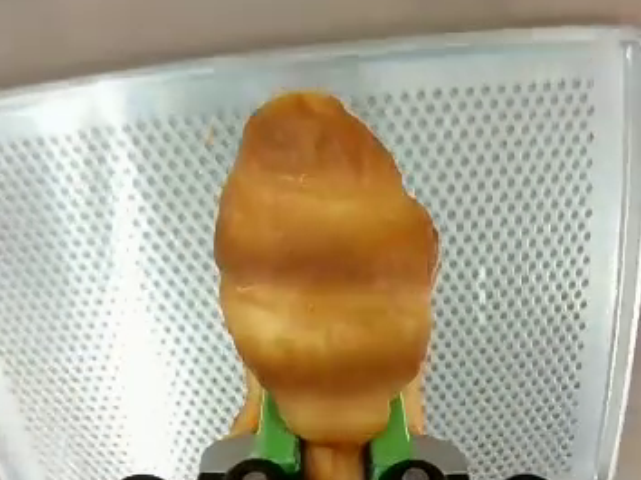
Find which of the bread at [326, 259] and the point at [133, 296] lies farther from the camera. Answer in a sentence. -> Of the bread at [326, 259] and the point at [133, 296], the camera is farther from the point at [133, 296].
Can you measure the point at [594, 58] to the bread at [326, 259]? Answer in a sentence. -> The segment joining the point at [594, 58] and the bread at [326, 259] has a length of 25.4 centimetres.
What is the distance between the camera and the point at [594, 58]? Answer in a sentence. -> From the viewpoint of this photo, the point at [594, 58] is 30.4 centimetres away.
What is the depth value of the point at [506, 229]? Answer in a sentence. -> In camera coordinates, the point at [506, 229] has a depth of 33.8 centimetres.
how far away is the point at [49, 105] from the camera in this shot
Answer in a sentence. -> The point at [49, 105] has a depth from the camera of 30.7 centimetres.
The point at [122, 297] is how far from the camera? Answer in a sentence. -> In this image, the depth of the point at [122, 297] is roughly 34.7 centimetres.
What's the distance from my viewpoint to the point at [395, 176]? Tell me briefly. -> The depth of the point at [395, 176] is 12.1 centimetres.
